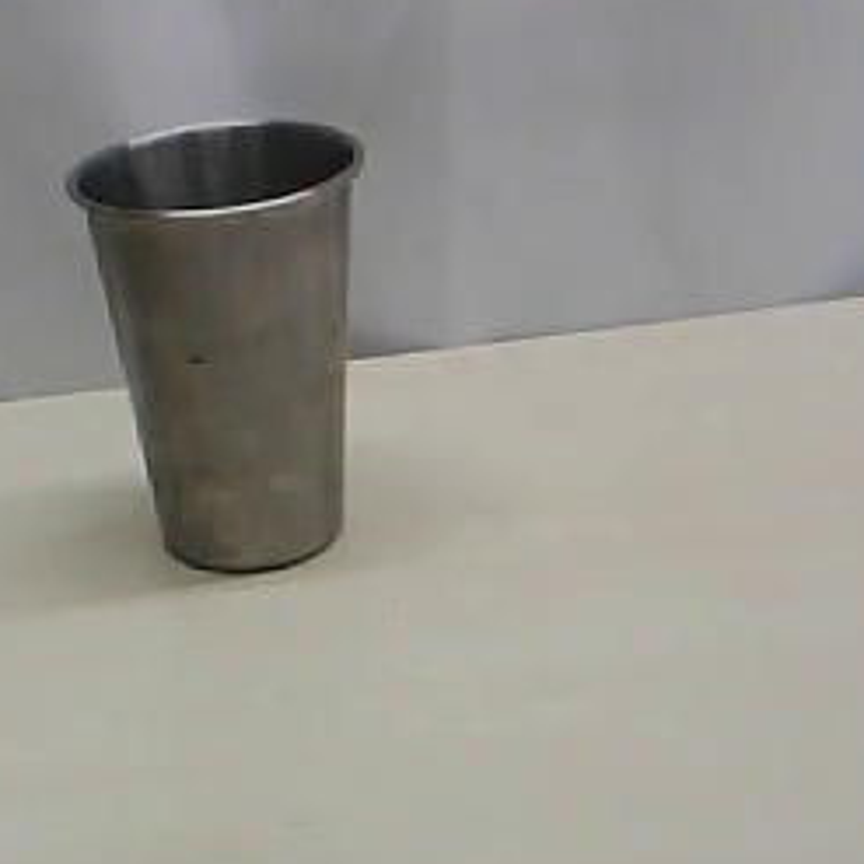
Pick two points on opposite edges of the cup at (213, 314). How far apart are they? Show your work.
Real span ~ 13.7 cm
Edge pixels: (213, 124), (213, 571)
Span in pixels = 571 - 124 = 447 px
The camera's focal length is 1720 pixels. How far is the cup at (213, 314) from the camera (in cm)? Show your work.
Distance = focal length * real span / span in pixels = 1720 * 13.7 / 447 = 52.7 cm
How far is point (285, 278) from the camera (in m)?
0.48
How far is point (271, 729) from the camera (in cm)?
46.2
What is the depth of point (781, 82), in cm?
64.0
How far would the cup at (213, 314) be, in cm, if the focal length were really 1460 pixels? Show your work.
Distance = focal length * real span / span in pixels = 1460 * 13.7 / 447 = 44.7 cm
